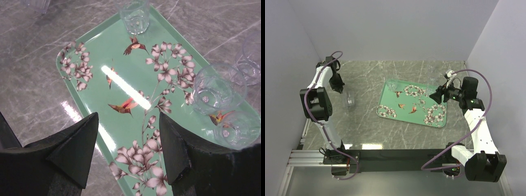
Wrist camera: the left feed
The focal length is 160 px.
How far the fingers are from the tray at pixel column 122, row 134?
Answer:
I estimate 22.0cm.
